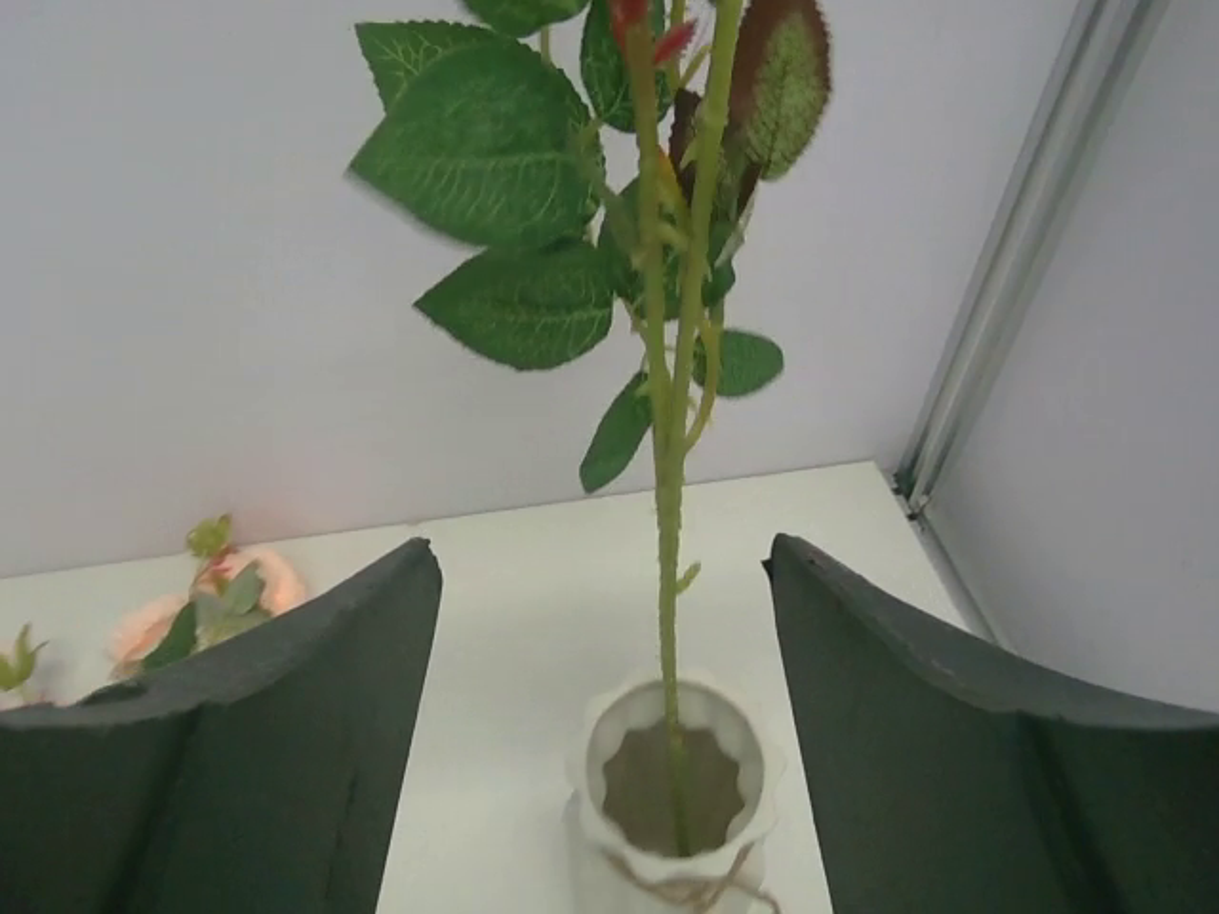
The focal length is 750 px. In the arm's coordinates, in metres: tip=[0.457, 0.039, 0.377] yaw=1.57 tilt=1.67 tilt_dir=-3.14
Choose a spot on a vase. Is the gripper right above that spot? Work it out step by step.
Vase: pixel (629, 871)
Going straight down, the gripper lands at: (622, 799)
Error right in the picture ≈ 0.001 m
Error up in the picture ≈ -0.018 m
Picture right, in the arm's axes = (cos(yaw), sin(yaw)) = (cos(1.57), sin(1.57)) = (0.001, 1.000)
Picture up, in the arm's axes = (-sin(yaw), cos(yaw)) = (-1.000, 0.001)
Move = error right * picture right + error up * picture up = 0.001 * (0.001, 1.000) + (-0.018) * (-1.000, 0.001) = (0.018, 0.001) m
Goal = tip + move = (0.457, 0.039) + (0.018, 0.001) = (0.475, 0.040) m
Length of the move = sqrt(0.018^2 + 0.001^2) = 0.018 m
Lined up (within 0.02 m)? 0.018 < 0.02, so yes
